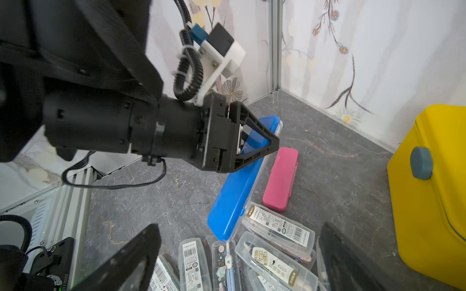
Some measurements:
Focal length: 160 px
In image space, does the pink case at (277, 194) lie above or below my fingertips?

In the image, the pink case at (277, 194) is above the fingertips.

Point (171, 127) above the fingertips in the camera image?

Yep.

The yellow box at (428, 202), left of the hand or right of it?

Right, judging by the image.

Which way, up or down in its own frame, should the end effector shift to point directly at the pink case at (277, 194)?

In the gripper frame, the vertical direction toward the pink case at (277, 194) is down.

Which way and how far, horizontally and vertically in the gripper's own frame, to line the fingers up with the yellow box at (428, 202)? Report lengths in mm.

It's 271mm right and 89mm down in the gripper's frame.

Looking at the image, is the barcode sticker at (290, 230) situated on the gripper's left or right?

From what I can see, right.

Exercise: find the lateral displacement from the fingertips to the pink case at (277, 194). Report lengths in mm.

Something like 88mm right.

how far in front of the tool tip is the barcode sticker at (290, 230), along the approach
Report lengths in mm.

Roughly 128mm.

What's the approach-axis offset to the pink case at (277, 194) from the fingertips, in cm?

I'd say 21.1cm.

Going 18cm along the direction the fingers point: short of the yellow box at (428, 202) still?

Nope

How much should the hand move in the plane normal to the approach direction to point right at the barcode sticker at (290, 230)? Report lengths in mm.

You'd move 92mm right and 169mm down.

